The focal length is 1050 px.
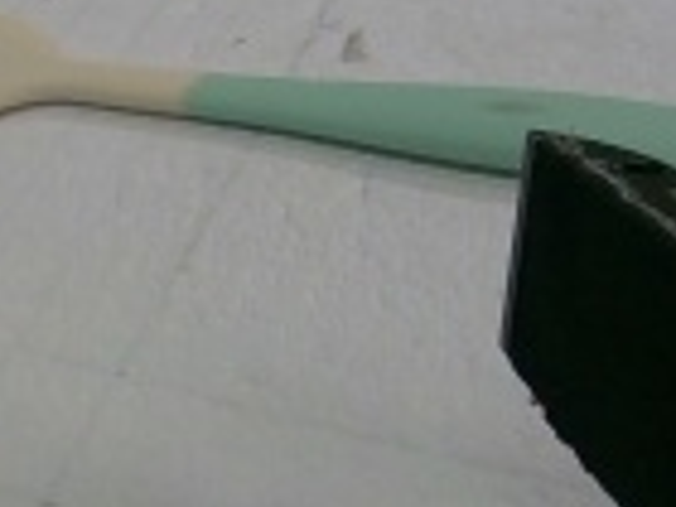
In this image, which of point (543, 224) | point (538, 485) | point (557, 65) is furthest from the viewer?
point (557, 65)

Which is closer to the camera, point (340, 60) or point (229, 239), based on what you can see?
point (229, 239)

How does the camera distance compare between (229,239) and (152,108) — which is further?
(152,108)

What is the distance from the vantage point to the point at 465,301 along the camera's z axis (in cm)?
16.6

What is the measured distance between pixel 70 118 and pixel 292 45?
0.048 meters

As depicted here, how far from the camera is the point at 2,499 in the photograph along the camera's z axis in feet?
0.487

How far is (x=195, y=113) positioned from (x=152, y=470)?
0.080 m

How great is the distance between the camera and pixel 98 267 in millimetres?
179

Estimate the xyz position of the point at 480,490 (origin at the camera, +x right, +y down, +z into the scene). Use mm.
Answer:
(17, 30, 144)

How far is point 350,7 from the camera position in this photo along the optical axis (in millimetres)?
226

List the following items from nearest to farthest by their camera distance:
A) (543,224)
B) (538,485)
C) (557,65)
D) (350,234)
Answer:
(543,224)
(538,485)
(350,234)
(557,65)

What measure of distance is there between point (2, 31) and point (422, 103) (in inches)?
4.22

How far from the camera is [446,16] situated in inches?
8.59

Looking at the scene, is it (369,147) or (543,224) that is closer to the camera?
(543,224)

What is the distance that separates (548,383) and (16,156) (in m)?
0.134

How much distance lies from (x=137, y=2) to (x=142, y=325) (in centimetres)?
10.1

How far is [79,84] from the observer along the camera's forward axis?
216mm

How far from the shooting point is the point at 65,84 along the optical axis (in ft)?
0.714

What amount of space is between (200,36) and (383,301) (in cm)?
8.7

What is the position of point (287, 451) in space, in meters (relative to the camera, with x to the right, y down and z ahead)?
(-0.008, 0.027, 0.150)

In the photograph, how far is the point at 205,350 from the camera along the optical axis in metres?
0.164

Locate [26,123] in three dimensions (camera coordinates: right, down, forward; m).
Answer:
(-0.065, -0.027, 0.212)

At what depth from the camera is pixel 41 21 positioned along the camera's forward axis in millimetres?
240
